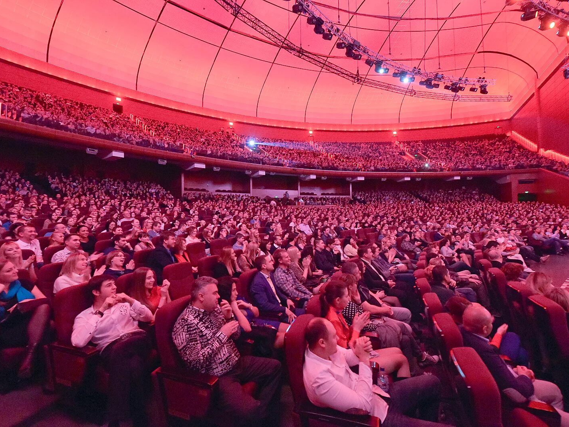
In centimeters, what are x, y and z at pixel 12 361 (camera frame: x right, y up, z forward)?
(-182, -99, 213)

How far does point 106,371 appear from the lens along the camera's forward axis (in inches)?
76.9

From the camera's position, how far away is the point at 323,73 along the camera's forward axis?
19.0 metres

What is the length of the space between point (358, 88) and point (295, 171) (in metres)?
8.04

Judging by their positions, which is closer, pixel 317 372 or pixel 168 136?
pixel 317 372

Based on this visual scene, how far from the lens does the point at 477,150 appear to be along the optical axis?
20.5 meters

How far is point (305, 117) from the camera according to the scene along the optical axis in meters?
21.5

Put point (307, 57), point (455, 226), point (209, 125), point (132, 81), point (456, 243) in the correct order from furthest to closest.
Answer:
point (209, 125), point (132, 81), point (307, 57), point (455, 226), point (456, 243)

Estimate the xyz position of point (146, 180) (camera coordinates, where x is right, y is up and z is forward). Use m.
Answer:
(-6.78, 1.61, 15.52)

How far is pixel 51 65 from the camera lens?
42.6ft

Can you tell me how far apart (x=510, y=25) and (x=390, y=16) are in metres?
6.10

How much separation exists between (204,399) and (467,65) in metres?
22.4

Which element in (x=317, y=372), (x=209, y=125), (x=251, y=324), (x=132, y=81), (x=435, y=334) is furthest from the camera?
(x=209, y=125)

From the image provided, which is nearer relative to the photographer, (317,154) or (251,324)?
(251,324)

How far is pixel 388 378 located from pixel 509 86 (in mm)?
23618

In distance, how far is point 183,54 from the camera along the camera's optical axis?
51.6 feet

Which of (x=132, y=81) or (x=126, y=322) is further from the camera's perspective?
(x=132, y=81)

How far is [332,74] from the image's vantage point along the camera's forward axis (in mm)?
19333

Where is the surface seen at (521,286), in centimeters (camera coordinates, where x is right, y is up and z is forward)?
(190, -59, 247)

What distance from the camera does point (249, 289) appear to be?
2.99 metres

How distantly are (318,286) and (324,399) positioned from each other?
9.01ft

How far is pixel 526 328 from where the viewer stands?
7.55ft

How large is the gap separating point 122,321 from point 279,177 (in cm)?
1827
